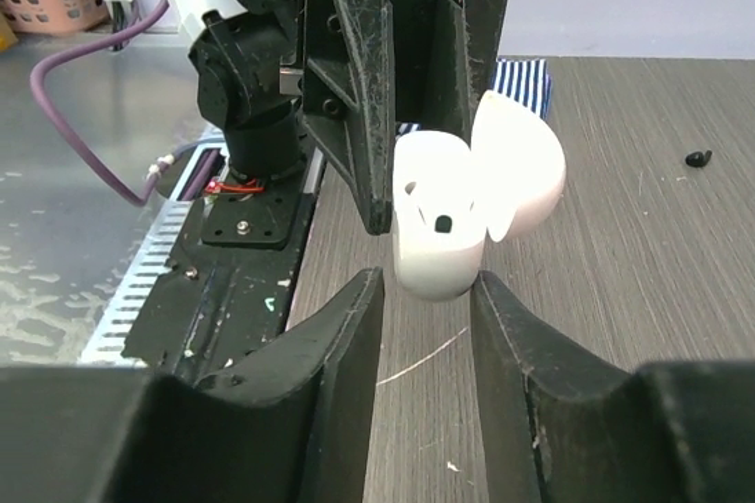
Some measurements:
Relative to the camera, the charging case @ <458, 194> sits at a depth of 12.6 cm.
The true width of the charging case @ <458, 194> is 4.9 cm.
